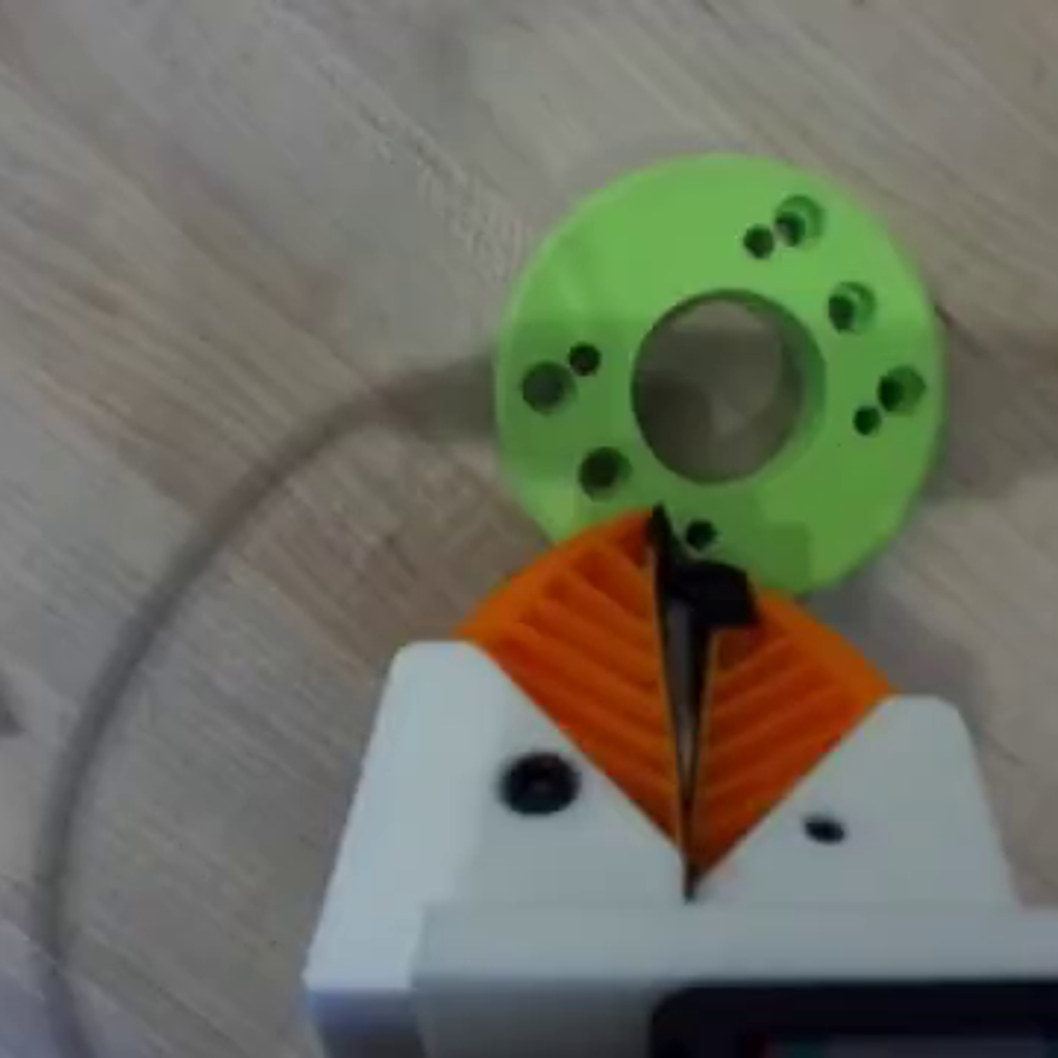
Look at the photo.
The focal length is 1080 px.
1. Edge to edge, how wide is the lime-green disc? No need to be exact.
Close to 90 mm.
